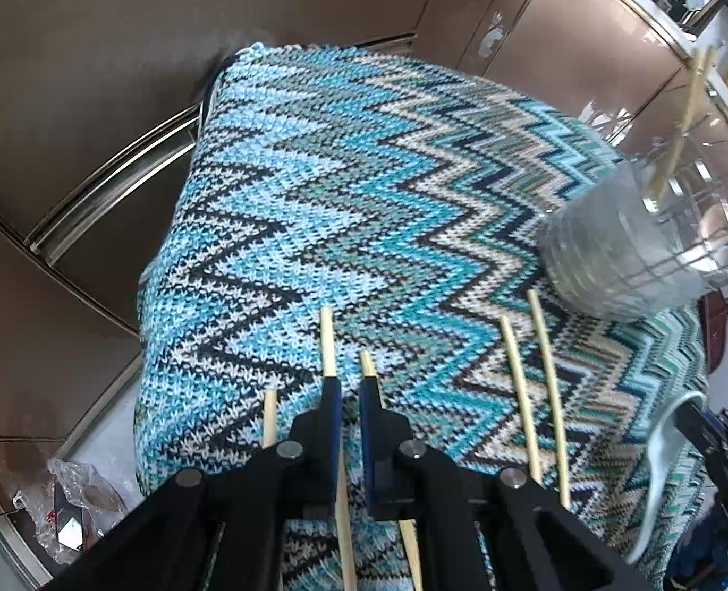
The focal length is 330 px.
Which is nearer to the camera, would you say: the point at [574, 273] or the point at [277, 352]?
The point at [277, 352] is closest.
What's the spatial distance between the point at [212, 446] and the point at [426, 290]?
About 12.9 cm, straight-line.
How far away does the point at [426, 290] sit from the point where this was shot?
The depth is 16.9 cm.
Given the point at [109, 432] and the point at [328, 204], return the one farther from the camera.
The point at [109, 432] is further.
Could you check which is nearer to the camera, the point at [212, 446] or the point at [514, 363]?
The point at [212, 446], it seems.
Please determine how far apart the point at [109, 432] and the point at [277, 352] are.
Around 59.6 cm, point to point.
